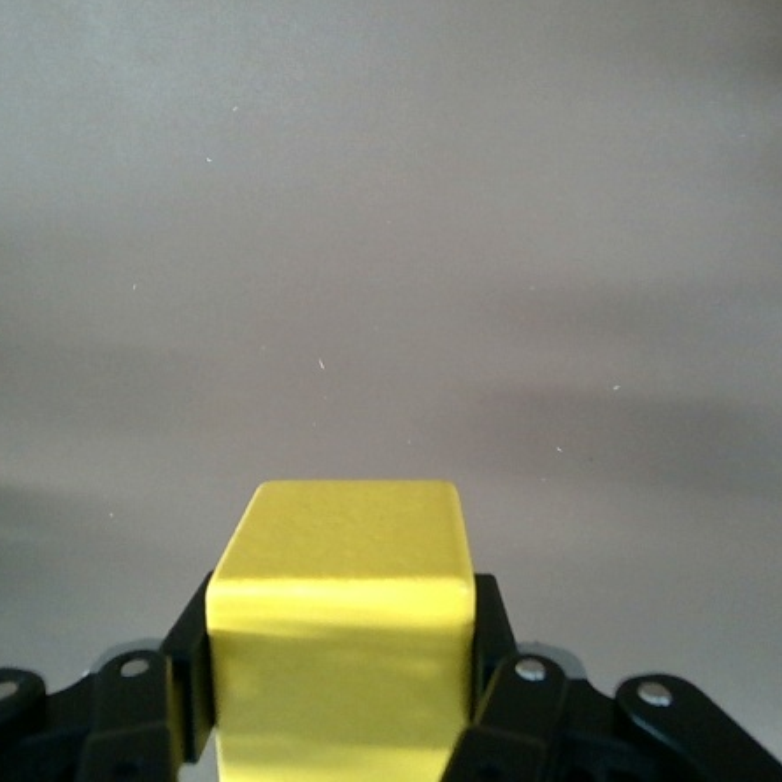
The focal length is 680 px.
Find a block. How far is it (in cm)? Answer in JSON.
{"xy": [339, 593], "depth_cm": 12.1}
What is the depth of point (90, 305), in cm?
43.5
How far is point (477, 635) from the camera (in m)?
0.131
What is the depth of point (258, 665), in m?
0.122
